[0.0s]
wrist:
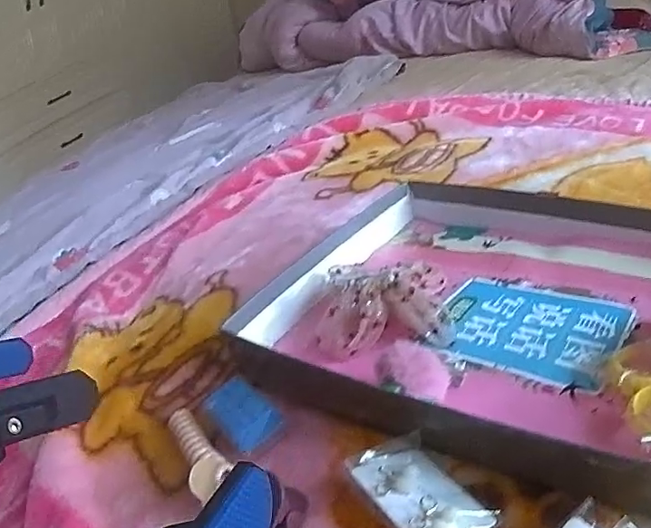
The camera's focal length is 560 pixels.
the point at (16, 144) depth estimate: 2.08 metres
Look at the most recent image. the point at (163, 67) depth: 2.65 metres
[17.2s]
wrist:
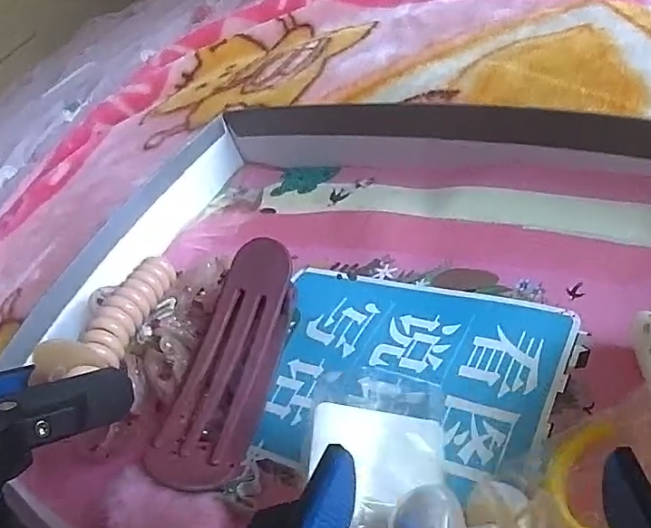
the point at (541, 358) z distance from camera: 0.17 metres
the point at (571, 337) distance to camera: 0.17 metres
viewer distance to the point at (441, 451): 0.16 metres
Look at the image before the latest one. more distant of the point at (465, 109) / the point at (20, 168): the point at (20, 168)
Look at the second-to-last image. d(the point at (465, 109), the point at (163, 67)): 2.30 metres
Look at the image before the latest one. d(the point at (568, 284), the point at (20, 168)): 2.36 metres
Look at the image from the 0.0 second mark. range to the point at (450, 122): 0.72 metres
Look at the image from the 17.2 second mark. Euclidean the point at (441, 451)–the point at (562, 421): 0.04 metres
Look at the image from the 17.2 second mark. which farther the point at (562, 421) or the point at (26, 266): the point at (26, 266)
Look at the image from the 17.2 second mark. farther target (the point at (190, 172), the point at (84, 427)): the point at (190, 172)
